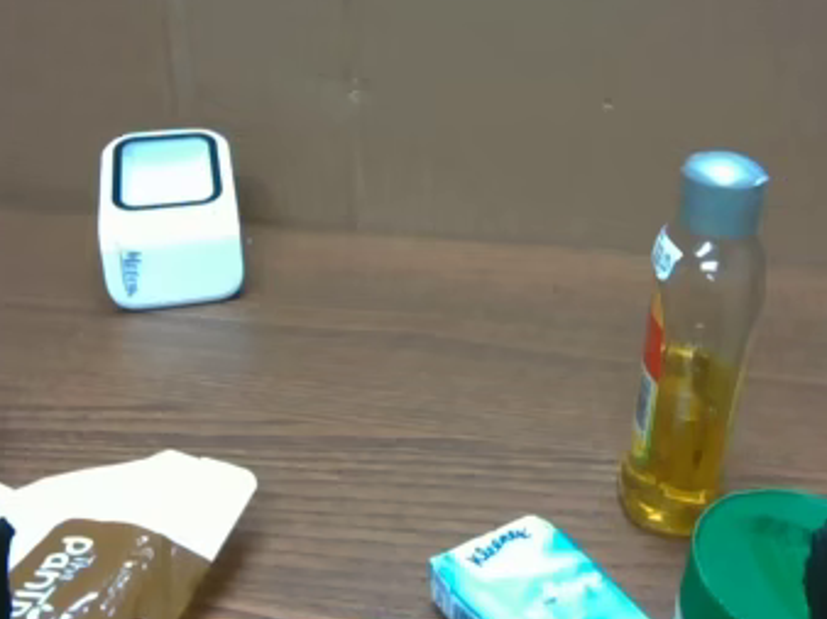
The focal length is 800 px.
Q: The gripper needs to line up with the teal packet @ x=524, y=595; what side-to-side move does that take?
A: Lining my fingers up with the teal packet @ x=524, y=595 takes a sideways move of 33 mm to the right.
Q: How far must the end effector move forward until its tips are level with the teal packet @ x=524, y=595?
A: Along where the gripper points, the separation between its tips and the teal packet @ x=524, y=595 is 136 mm.
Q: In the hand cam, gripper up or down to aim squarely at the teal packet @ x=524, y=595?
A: Going by the hand-eye camera, the hand must shift toward the teal packet @ x=524, y=595 down.
